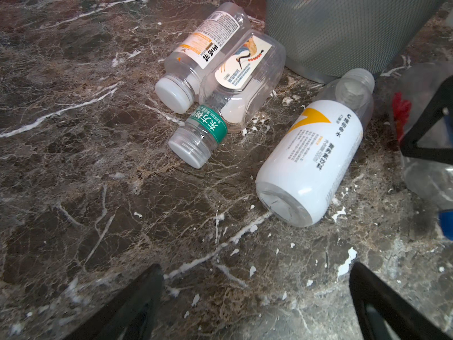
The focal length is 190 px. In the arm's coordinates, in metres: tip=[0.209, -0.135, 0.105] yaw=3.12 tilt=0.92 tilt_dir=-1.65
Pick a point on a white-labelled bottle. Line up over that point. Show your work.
White-labelled bottle: pixel (302, 170)
Spot straight below the gripper: (245, 269)
Error right in the picture ~ 0.041 m
Error up in the picture ~ 0.065 m
Picture right, in the arm's axes = (cos(yaw), sin(yaw)) = (cos(3.12), sin(3.12)) = (-1.000, 0.022)
Picture up, in the arm's axes = (-sin(yaw), cos(yaw)) = (-0.022, -1.000)
Move = error right * picture right + error up * picture up = 0.041 * (-1.000, 0.022) + 0.065 * (-0.022, -1.000) = (-0.042, -0.064) m
New position = tip + move = (0.209, -0.135) + (-0.042, -0.064) = (0.167, -0.199) m
Length of the move = sqrt((-0.042)**2 + (-0.064)**2) = 0.077 m
Lined up before moving (within 0.02 m)? 0.077 >= 0.02, so no
